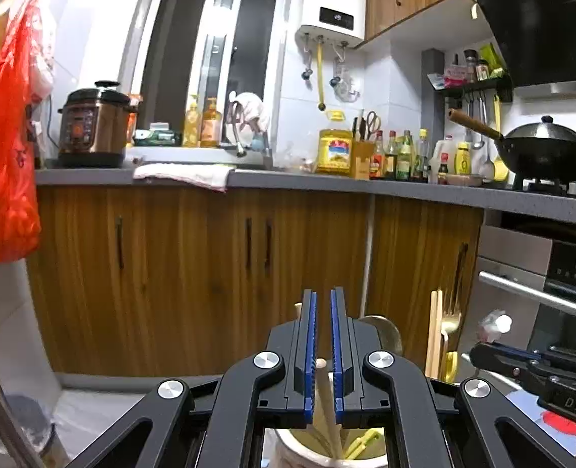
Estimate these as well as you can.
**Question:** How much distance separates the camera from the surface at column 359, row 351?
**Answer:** Approximately 86 millimeters.

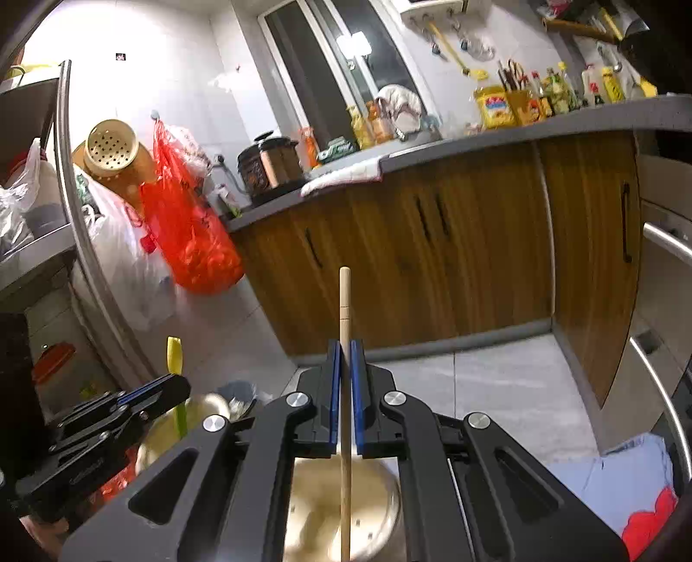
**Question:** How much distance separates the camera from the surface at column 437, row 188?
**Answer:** Approximately 752 millimeters.

